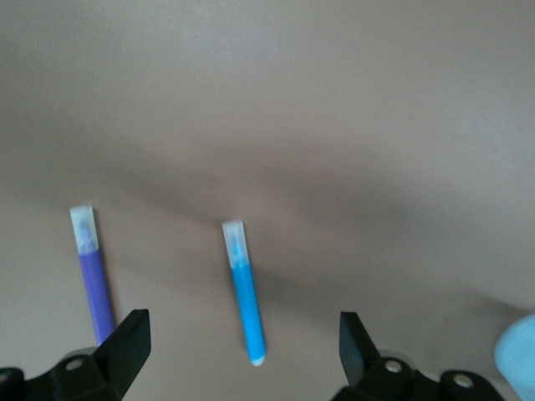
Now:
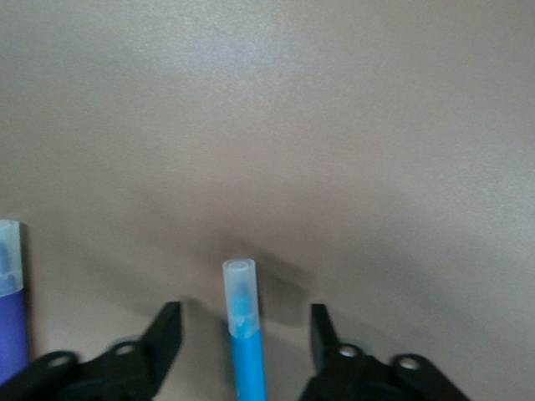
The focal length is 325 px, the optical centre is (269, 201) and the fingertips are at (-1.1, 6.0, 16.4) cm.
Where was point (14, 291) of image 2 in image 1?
[94, 251]
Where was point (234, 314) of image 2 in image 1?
[232, 254]
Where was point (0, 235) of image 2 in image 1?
[82, 216]
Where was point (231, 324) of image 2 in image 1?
[231, 260]
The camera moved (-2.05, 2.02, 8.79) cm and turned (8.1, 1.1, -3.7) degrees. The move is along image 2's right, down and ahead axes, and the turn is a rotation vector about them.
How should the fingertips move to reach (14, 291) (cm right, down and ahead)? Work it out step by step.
Match in image 1: (94, 251)
Lens distortion: small
Corrected for the turn = (94, 251) rotated by (-8.1, -1.1, 3.7) degrees = (76, 288)
Shift in x = 76 - 14 = 62 px
Pixels from centre = 76 - 269 = -193 px
Depth = (focal length × move right - pixels from centre × move ahead) / shift = (325 × (-2.05) - (-193) × 8.79) / 62 = (-666.25 - (-1696.47)) / 62 = 1030.22 / 62 = 16.6 cm
Right of the camera ≈ -13.2 cm
Down from the camera ≈ 4.7 cm
Offset = (right, down, depth) - fingertips = (-13.2, 4.7, 16.6) - (-1.1, 6.0, 16.4) = (-12.1, -1.3, 0.2) cm
If I closed now, would that point be between the fingertips? no
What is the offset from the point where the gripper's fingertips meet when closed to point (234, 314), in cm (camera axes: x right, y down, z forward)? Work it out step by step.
Match in image 1: (232, 254)
Lens distortion: small
Corrected for the turn = (232, 254) rotated by (-8.1, -1.1, 3.7) degrees = (219, 300)
Shift in x = 219 - 234 = -15 px
Pixels from centre = 219 - 269 = -50 px
Depth = (focal length × move right - pixels from centre × move ahead) / shift = (325 × (-2.05) - (-50) × 8.79) / (-15) = (-666.25 - (-439.5)) / (-15) = -226.75 / (-15) = 15.1 cm
Right of the camera = (x - centre x) × depth / focal length = (234 - 269) × 15.1 / 325 = -1.6 cm
Down from the camera = (y - centre y) × depth / focal length = (314 - 201) × 15.1 / 325 = 5.3 cm
Offset = (right, down, depth) - fingertips = (-1.6, 5.3, 15.1) - (-1.1, 6.0, 16.4) = (-0.5, -0.7, -1.3) cm
If I closed now, would that point be between the fingertips? yes
